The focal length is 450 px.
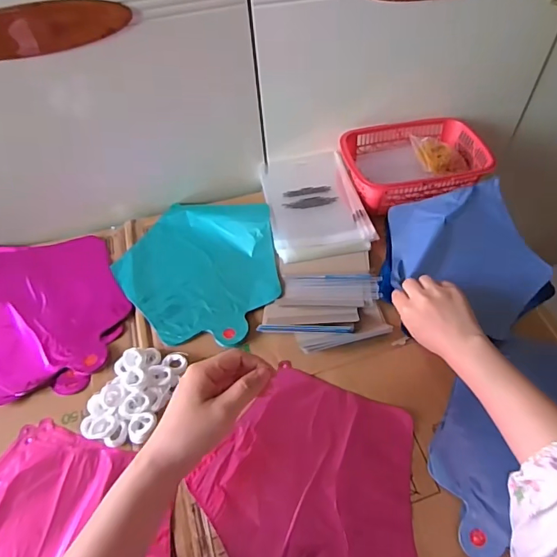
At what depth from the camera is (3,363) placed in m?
0.583

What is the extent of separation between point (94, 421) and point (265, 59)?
525 millimetres

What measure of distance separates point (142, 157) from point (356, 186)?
32.5 cm

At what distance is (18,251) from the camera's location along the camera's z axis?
0.706 m

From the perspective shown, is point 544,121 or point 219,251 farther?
point 544,121

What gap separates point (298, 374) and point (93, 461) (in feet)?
0.788

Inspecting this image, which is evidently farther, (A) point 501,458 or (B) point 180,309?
(B) point 180,309

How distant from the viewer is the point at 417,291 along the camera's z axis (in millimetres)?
522

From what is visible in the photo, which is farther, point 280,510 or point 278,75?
point 278,75

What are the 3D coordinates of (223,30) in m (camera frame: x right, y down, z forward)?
(-0.069, -0.324, 0.600)

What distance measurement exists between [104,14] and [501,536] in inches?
26.88

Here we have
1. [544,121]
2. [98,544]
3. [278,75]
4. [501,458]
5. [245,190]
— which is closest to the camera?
[98,544]

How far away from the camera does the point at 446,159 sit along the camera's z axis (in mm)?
684

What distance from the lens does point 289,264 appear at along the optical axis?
0.633 m

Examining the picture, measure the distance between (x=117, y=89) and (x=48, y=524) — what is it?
51.9 centimetres

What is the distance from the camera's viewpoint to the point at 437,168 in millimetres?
678

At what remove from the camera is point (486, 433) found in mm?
504

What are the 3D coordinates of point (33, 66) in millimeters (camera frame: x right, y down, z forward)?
(-294, -257, 580)

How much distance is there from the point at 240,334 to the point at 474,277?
13.92 inches

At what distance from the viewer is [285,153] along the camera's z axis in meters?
0.740

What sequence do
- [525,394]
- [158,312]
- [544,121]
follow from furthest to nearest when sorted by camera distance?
[544,121] > [158,312] > [525,394]

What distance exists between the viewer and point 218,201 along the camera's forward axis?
76.0cm

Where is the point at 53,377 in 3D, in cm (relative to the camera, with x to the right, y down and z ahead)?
(-26.6, 11.9, 56.7)
